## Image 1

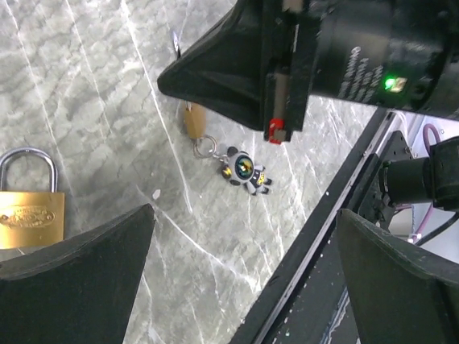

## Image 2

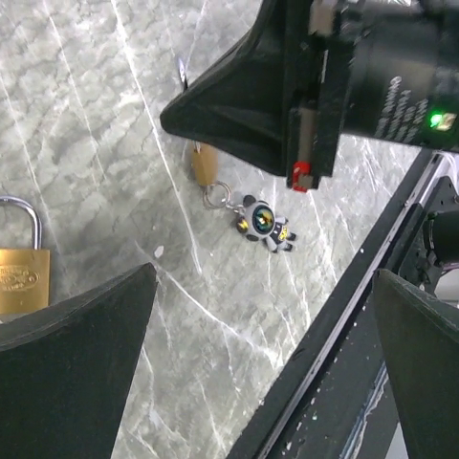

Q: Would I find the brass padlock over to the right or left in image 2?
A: left
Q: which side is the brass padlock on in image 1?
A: left
